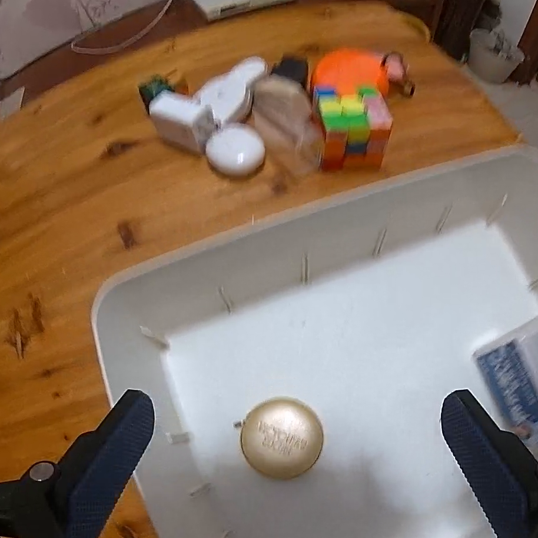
Input: need width of the round gold case @ <281, 439>
No need to be exact.
Output: Somewhere near 5cm.
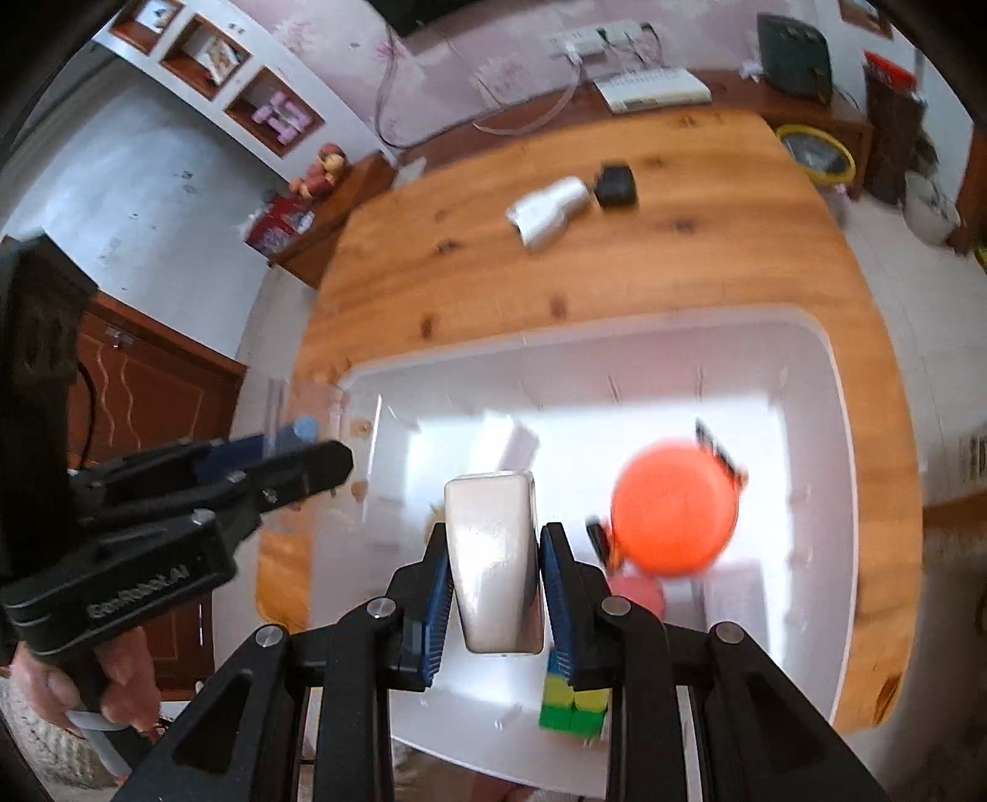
Input: need width of the cream block @ <495, 555>
No need to be exact.
Output: Somewhere near 2cm.
